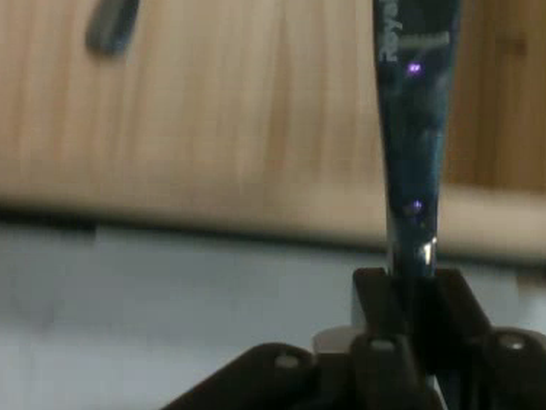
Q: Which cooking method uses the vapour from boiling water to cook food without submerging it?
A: Steaming
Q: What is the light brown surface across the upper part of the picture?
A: It is a wooden surface with visible grain.
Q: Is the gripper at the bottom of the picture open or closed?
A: The gripper is closed on an object.
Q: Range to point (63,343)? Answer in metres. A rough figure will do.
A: 0.40 m
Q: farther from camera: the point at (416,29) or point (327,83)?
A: point (327,83)
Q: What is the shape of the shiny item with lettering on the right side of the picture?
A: It is long and flat, and it narrows toward the bottom.
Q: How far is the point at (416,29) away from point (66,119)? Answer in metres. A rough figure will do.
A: 0.27 m
